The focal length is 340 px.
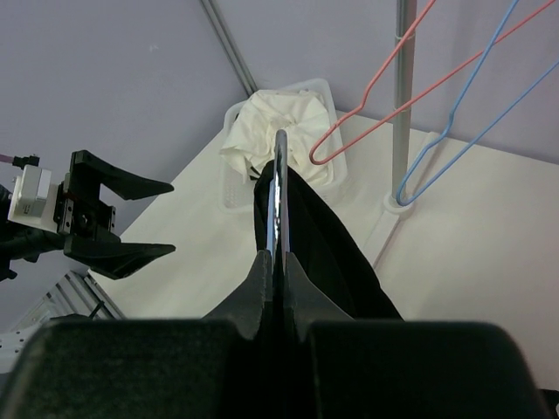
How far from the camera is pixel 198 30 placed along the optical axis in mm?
880

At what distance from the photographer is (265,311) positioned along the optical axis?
0.271 ft

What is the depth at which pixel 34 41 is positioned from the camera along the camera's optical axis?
64.9 cm

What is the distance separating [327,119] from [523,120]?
0.36 m

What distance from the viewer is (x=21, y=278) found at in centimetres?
80.1

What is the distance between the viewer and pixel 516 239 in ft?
1.84

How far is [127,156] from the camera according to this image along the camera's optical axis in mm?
875

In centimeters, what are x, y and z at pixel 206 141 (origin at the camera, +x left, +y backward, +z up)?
(23.2, -103.9, 21.7)

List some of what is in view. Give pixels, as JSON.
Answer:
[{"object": "bare pink hanger", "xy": [343, 118]}, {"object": "bare blue hanger", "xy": [452, 112]}]

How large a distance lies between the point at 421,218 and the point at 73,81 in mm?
767

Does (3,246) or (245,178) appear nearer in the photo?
(3,246)

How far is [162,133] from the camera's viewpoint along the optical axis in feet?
3.02

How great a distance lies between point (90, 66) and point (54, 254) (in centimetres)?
45.6

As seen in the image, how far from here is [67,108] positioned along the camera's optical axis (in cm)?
73.2

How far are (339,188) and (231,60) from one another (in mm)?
540

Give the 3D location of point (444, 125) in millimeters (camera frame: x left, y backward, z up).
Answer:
(-336, -710, 184)

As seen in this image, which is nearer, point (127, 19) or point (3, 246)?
point (3, 246)

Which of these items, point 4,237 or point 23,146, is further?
point 23,146
